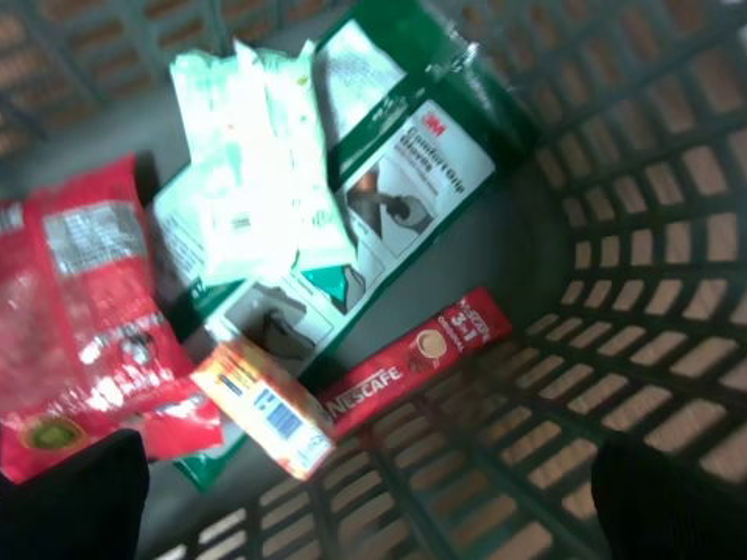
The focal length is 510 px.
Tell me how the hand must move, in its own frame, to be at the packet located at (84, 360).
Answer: The gripper should go 13.7 centimeters to the left, 7.1 centimeters down and 13.1 centimeters forward.
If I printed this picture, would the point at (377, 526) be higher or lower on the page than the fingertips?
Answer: In the picture, the point at (377, 526) appears lower than the fingertips.
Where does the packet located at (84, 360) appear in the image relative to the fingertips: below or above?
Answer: The packet located at (84, 360) appears above the fingertips in the image.
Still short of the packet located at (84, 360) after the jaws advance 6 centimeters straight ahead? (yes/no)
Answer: yes
